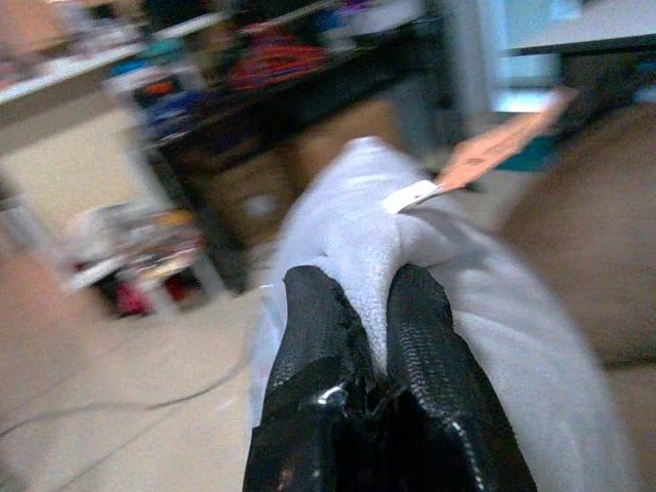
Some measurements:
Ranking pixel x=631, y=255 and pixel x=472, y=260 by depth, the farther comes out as pixel x=631, y=255.
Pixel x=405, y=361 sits 63mm from the camera.
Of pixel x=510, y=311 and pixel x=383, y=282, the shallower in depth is pixel x=383, y=282.
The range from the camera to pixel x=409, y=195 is 111mm.
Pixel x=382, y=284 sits 77mm from the camera.
